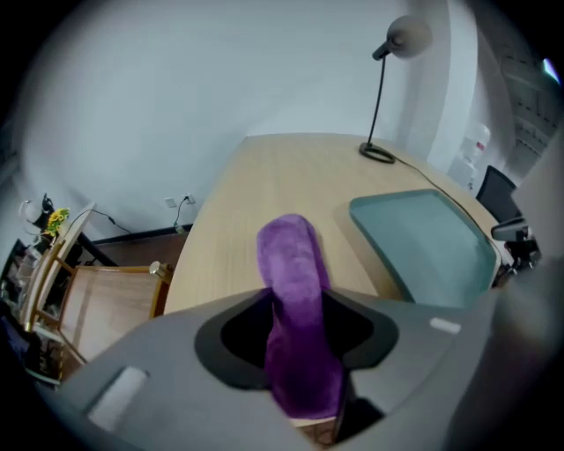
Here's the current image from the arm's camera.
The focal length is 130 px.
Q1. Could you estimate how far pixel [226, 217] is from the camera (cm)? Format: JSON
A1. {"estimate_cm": 18.9}

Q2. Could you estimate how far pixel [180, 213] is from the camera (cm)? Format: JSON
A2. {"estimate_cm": 89.0}

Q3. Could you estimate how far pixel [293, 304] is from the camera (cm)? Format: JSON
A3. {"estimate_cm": 9.4}

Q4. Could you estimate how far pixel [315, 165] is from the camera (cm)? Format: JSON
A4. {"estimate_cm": 31.8}

